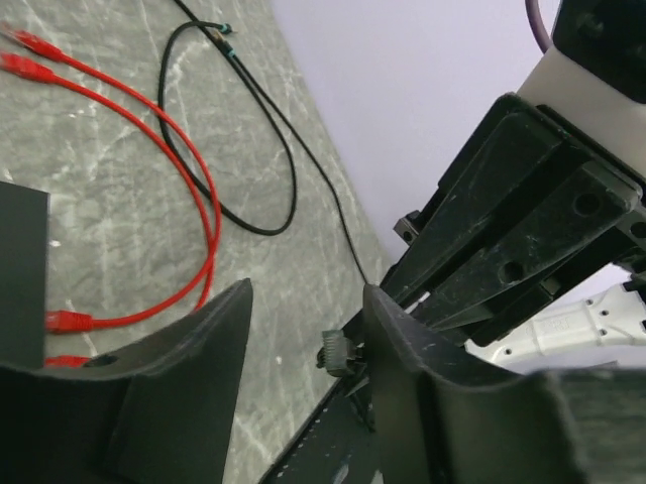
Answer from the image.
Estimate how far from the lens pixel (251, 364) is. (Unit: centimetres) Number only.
39.8
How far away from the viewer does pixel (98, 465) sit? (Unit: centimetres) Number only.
5.6
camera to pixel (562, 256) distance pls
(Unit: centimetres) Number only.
13.6
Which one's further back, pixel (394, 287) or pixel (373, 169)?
pixel (373, 169)
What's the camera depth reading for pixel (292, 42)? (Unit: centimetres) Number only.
82.7
